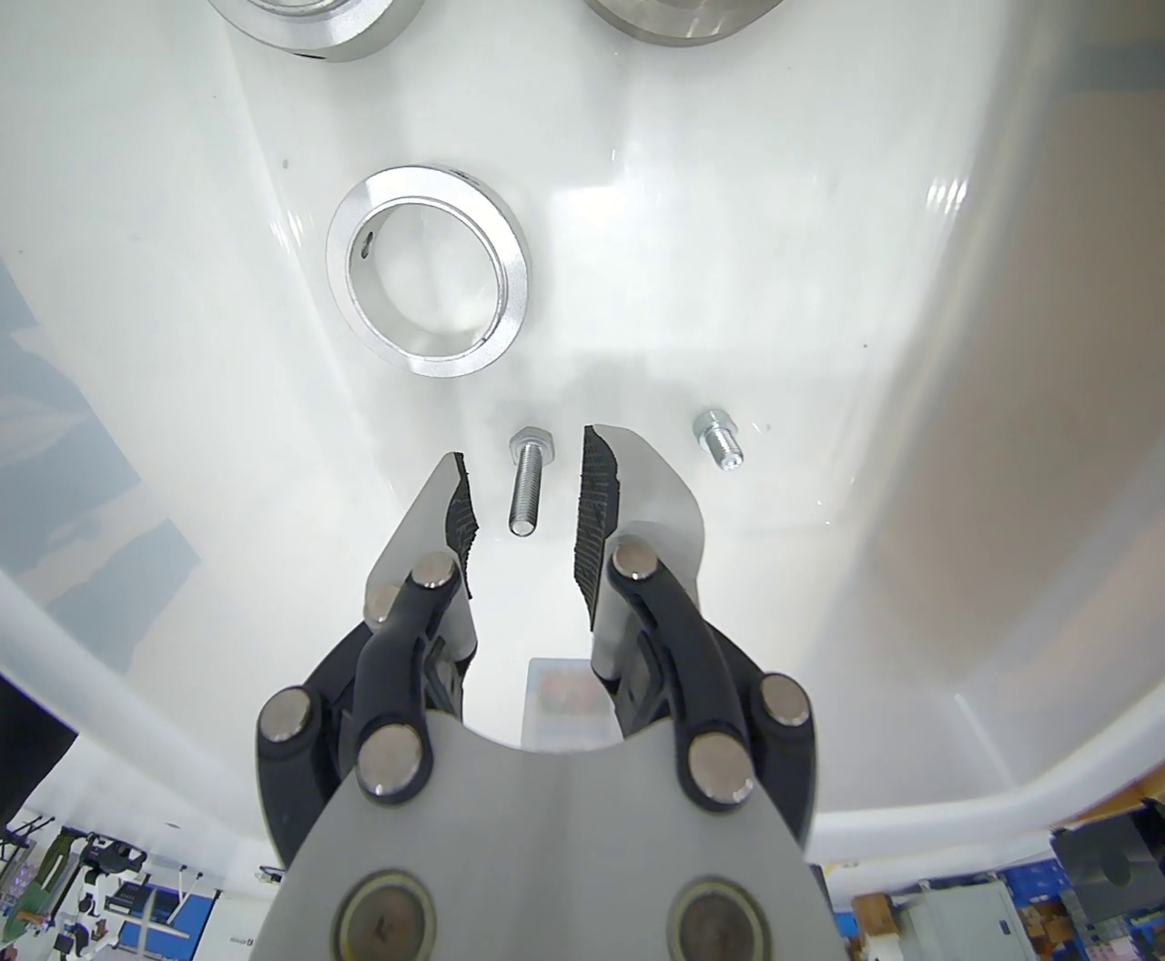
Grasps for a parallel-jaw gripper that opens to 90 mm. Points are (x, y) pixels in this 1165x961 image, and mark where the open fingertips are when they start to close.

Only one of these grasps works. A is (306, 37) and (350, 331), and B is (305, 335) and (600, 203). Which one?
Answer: B

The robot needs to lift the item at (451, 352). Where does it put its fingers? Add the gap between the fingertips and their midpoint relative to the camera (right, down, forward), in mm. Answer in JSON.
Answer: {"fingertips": [[329, 145], [526, 378]], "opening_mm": 72, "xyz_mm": [-32, -49, 114]}

